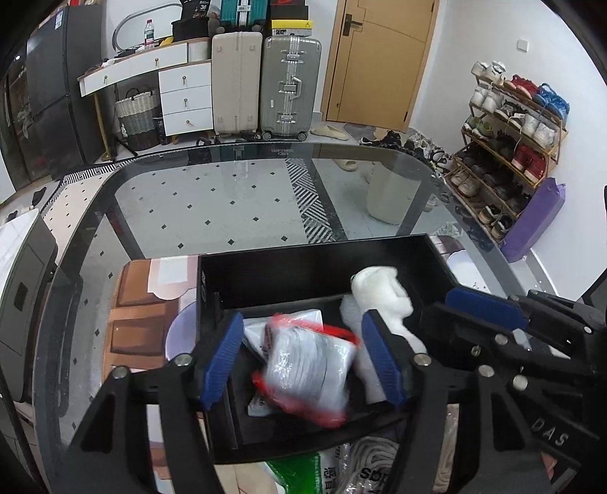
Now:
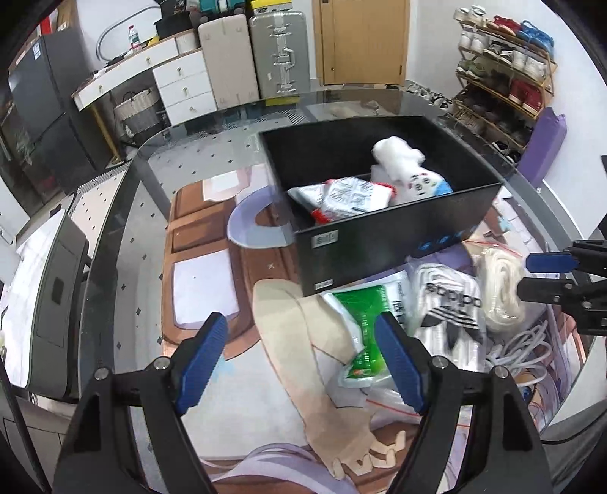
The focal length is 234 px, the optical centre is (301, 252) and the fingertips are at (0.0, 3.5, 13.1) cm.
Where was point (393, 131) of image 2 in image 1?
[383, 255]
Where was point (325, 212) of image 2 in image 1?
[267, 382]
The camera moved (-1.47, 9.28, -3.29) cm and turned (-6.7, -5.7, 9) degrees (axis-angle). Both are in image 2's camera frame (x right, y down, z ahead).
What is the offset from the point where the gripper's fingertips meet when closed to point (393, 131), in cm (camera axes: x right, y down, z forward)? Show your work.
Same point in image 1: (383, 255)
Lens distortion: too large to triangulate
Depth ≈ 19.7 cm
Right of the camera ≈ 9.1 cm
Down from the camera ≈ -12.0 cm
Offset = (right, down, depth) - fingertips = (9.1, -12.0, 19.7) - (0.0, 3.5, 13.1) = (9.1, -15.5, 6.6) cm
Is that point where the fingertips would close? no
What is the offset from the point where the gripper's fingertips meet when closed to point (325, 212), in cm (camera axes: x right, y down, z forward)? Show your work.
Same point in image 1: (267, 382)
Lens distortion: too large to triangulate
Depth ≈ 17.0 cm
Right of the camera = (x - centre x) * depth / focal length = (325 - 301) * 17.0 / 234 = 1.7 cm
Down from the camera = (y - centre y) * depth / focal length = (212 - 252) * 17.0 / 234 = -2.9 cm
Offset = (right, down, depth) - fingertips = (1.7, -2.9, 17.0) - (0.0, 3.5, 13.1) = (1.7, -6.4, 3.9) cm
Is that point where the fingertips would close? no
